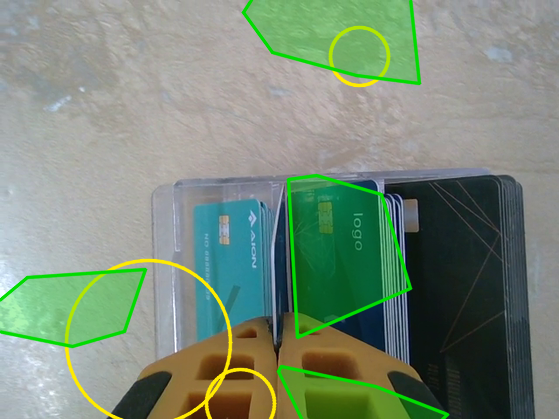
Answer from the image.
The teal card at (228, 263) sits 0.114 meters from the camera.
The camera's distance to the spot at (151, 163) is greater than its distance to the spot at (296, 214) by 0.046 meters.
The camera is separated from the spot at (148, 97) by 0.158 meters.
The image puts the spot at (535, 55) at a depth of 0.180 meters.
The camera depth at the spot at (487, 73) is 0.177 meters.
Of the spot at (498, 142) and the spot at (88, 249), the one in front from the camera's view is the spot at (88, 249).
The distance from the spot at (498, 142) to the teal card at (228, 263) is 0.154 meters.
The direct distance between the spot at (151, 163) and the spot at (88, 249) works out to 0.048 meters.
